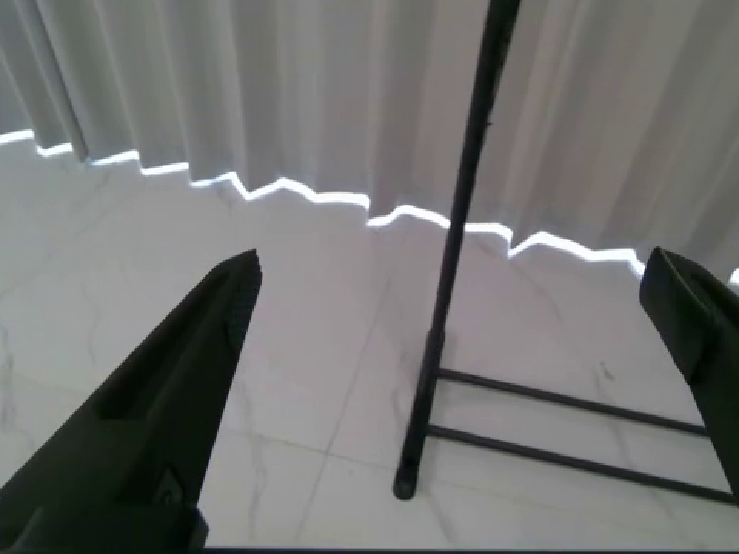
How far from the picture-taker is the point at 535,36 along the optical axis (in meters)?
1.165

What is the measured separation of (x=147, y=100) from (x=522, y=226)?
113.8cm

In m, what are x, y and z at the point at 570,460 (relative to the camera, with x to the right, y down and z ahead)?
(0.385, 0.351, 0.916)

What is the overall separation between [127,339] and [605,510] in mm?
1001

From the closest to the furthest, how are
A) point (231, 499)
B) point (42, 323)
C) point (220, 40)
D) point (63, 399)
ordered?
1. point (231, 499)
2. point (63, 399)
3. point (42, 323)
4. point (220, 40)

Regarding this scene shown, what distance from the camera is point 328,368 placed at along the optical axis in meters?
1.065

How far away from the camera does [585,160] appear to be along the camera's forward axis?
131.0 cm

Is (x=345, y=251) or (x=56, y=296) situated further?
(x=345, y=251)

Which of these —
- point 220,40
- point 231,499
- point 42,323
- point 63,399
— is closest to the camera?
point 231,499

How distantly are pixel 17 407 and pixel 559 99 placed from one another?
1341 mm

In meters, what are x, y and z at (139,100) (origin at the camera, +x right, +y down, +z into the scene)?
(-0.647, -0.501, 1.469)

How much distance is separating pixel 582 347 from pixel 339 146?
87.7 cm

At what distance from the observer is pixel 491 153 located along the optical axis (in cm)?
135.0

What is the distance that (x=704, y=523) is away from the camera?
84.1 centimetres

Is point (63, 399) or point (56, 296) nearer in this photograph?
point (63, 399)

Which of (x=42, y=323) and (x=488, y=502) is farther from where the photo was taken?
(x=42, y=323)

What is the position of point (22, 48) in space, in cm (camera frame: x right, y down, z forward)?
(-92.5, -61.4, 141.3)

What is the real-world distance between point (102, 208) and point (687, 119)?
5.087ft

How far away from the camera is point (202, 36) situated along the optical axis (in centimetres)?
133.5

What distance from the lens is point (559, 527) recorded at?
82.9 centimetres

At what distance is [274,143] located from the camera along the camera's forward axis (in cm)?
152.4

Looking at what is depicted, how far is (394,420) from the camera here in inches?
38.40

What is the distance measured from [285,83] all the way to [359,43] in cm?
25.3
